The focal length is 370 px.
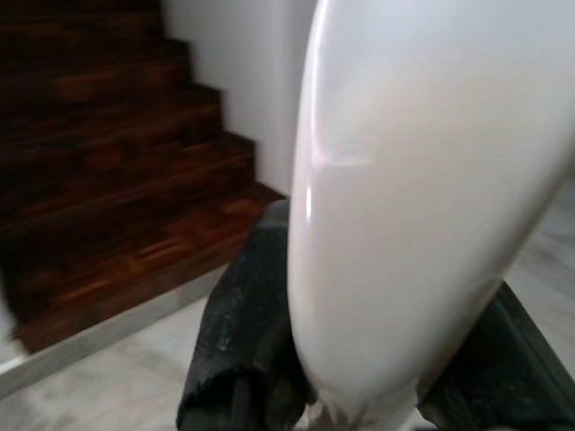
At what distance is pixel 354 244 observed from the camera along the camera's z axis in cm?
6.8

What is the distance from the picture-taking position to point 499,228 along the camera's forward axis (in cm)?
6.2

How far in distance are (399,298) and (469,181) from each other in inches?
0.92

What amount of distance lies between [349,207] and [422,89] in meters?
0.024

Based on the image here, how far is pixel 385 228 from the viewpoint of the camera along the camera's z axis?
66 millimetres

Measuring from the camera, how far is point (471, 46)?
0.197ft

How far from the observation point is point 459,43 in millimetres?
61

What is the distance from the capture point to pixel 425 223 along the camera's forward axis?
0.064 m

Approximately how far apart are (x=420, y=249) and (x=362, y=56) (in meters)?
0.036

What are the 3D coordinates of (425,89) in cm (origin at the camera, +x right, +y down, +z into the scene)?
(2.3, -2.1, 6.3)

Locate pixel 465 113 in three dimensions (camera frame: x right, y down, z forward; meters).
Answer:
(0.029, -0.017, 0.061)

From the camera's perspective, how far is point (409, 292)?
66 millimetres

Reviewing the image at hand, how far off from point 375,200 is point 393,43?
0.090 ft

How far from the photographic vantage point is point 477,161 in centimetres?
6.0

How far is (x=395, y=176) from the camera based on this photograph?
65 mm

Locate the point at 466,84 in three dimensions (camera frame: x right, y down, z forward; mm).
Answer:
(29, -22, 60)

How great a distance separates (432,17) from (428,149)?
0.022 m

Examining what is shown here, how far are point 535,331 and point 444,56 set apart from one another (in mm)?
58
